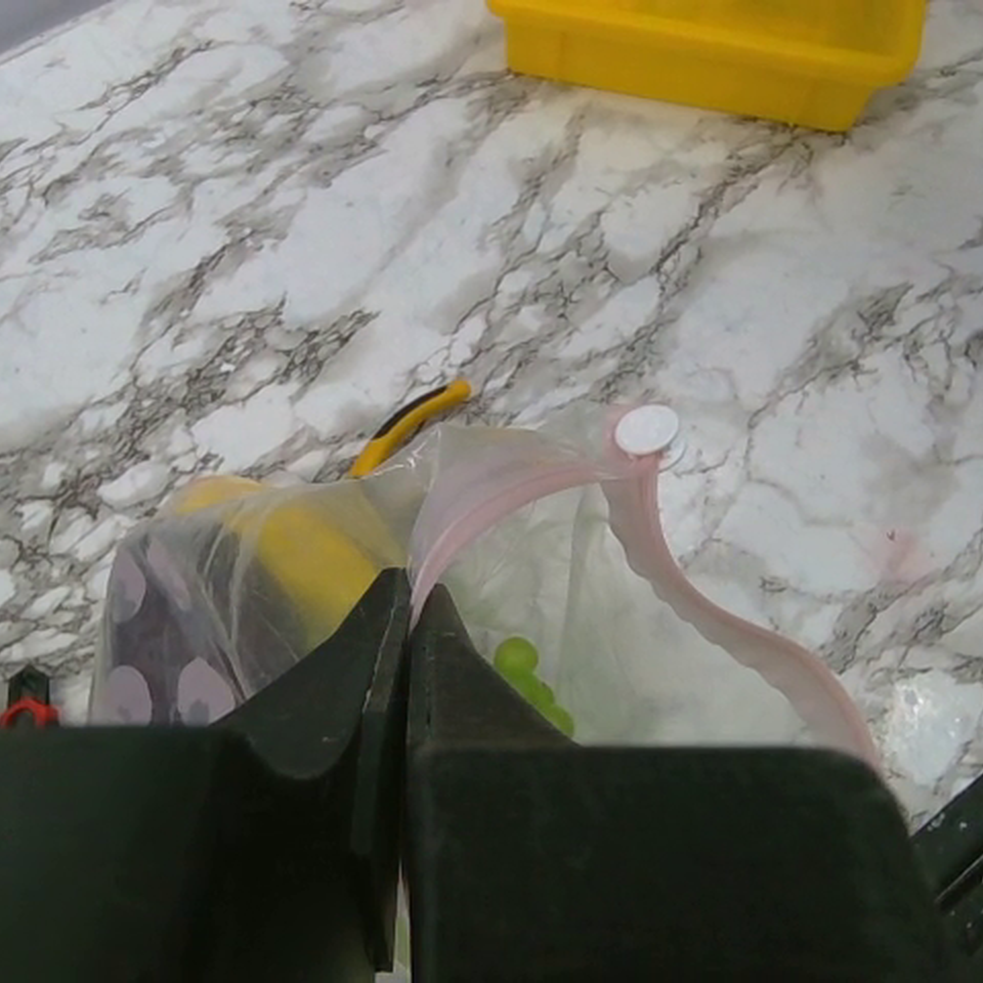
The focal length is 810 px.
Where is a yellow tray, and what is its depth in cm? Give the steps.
Position in the image: (803, 62)
Opposite edges: (510, 65), (912, 65)
Apparent size = 912 − 510 = 402 px
True size ≈ 23.2 cm
Depth = focal length × true size / apparent size = 810 × 23.2 / 402 = 46.7 cm
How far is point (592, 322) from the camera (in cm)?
45.8
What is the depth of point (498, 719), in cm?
8.2
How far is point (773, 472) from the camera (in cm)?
42.3
